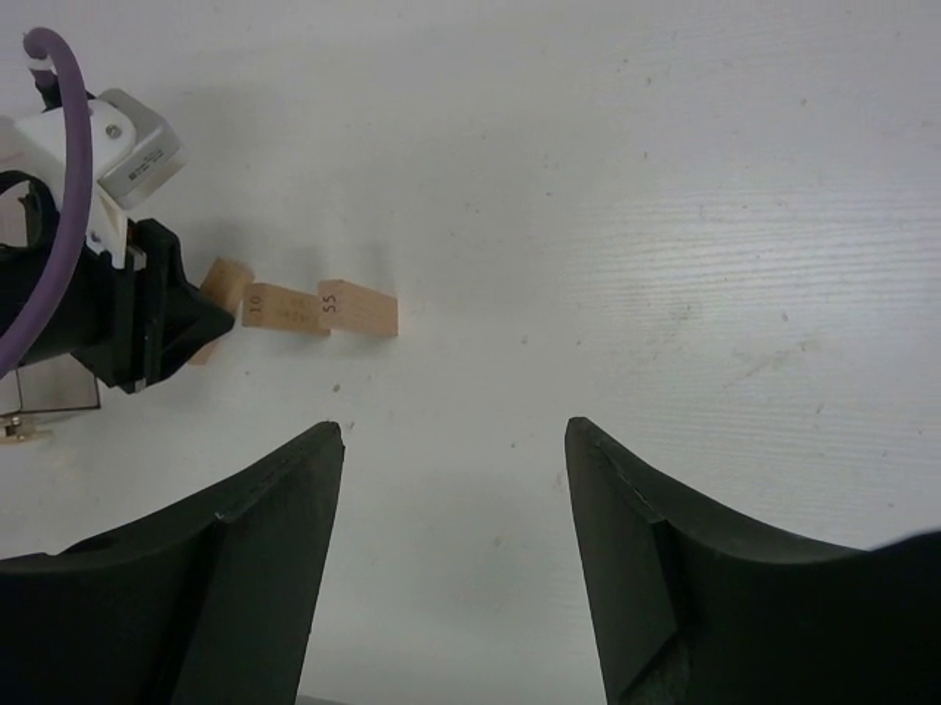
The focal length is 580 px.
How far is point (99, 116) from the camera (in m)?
0.25
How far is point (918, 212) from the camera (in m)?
0.30
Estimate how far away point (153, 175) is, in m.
0.27
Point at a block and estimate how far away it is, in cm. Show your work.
Position in the image: (350, 307)
Opposite edges: (354, 330), (361, 287)
Span in pixels = sqrt((361 - 354)^2 + (330 - 287)^2) = 44 px
True span: about 2.5 cm
Distance = focal length * true span / span in pixels = 580 * 2.5 / 44 = 33.0 cm
